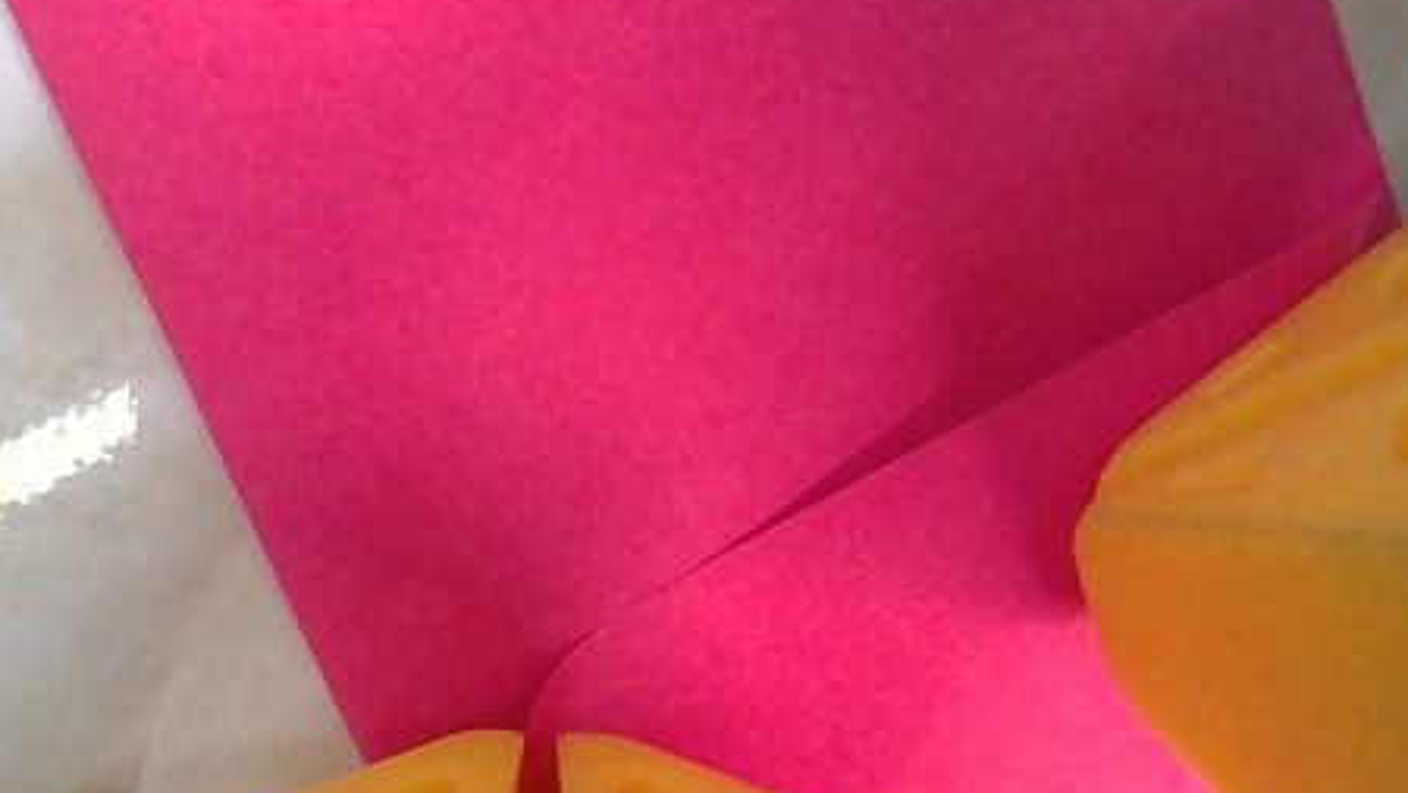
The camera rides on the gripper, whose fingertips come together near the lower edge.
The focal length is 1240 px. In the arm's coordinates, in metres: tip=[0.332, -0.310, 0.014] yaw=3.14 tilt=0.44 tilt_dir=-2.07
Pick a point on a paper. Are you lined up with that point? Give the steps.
Paper: at (613, 48)
Spot straight below the gripper: (536, 784)
Offset right in the image ≈ 0.006 m
Offset up in the image ≈ 0.056 m
Image right, in the arm's axes = (cos(yaw), sin(yaw)) = (cos(3.14), sin(3.14)) = (-1.000, 0.002)
Image up, in the arm's axes = (-sin(yaw), cos(yaw)) = (-0.002, -1.000)
Move = offset right * image right + offset up * image up = 0.006 * (-1.000, 0.002) + 0.056 * (-0.002, -1.000) = (-0.006, -0.056) m
Target = tip + move = (0.332, -0.310) + (-0.006, -0.056) = (0.326, -0.366) m
Distance to move = sqrt((-0.006)^2 + (-0.056)^2) = 0.056 m
Lined up (within 0.02 m)? 0.056 >= 0.02, so no
